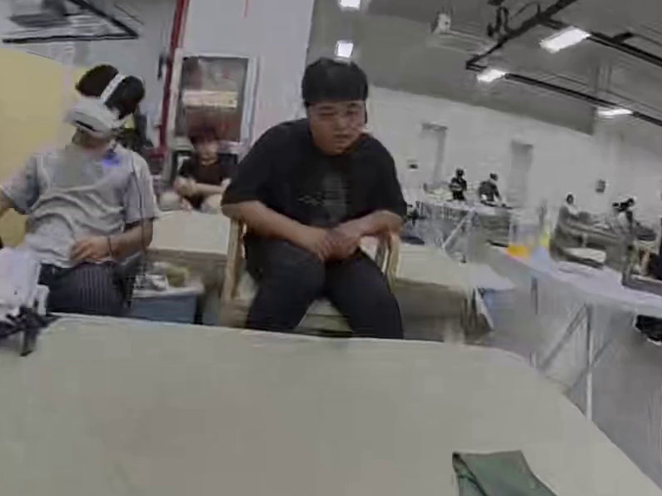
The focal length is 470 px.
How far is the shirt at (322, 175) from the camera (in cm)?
157.4
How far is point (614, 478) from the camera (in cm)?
63.6
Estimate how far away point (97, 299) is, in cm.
120.6
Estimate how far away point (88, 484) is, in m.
0.533
